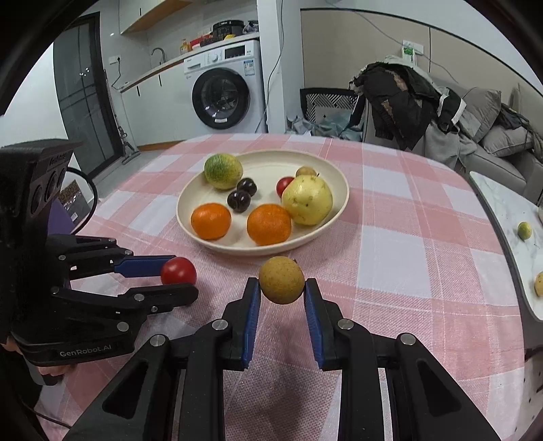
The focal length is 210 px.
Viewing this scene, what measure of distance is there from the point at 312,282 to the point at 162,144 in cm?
217.2

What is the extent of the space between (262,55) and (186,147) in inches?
38.65

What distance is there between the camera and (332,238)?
0.19 meters

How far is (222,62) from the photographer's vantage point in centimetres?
93.2

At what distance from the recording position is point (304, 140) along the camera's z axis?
0.38m

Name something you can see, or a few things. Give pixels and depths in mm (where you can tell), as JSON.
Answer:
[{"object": "green citrus", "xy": [223, 170], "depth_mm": 234}, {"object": "brown round fruit", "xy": [281, 281], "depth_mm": 106}, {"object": "yellow pear-like fruit", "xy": [306, 199], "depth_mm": 170}, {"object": "cream plate", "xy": [336, 210]}]

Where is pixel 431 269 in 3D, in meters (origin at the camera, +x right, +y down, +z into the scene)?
(0.142, 0.033, 0.157)

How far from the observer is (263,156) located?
0.29m

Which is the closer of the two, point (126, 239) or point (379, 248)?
point (379, 248)

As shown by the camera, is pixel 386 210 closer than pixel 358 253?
No

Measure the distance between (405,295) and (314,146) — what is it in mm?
307

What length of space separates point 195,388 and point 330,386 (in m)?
0.10

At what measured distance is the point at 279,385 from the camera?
107mm

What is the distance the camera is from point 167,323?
5.52 inches

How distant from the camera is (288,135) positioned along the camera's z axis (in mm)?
406

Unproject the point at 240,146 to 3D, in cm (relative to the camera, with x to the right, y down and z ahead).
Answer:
(-8.2, -17.7, 38.6)

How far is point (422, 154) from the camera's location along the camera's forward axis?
798 millimetres

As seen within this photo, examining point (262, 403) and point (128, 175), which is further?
point (128, 175)
